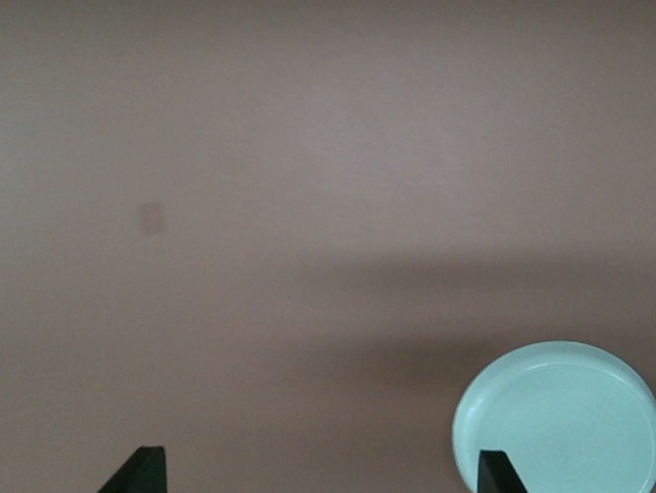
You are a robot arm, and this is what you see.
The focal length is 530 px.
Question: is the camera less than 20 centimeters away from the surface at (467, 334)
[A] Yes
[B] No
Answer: B

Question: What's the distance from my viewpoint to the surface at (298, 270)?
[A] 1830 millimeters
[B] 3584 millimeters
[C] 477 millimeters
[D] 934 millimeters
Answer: C

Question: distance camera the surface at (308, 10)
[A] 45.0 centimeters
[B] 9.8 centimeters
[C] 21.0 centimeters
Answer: A

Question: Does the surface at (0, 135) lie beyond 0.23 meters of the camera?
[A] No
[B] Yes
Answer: B

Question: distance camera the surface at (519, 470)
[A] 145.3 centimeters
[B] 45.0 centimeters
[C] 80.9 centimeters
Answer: B

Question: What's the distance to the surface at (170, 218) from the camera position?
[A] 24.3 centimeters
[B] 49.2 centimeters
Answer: B

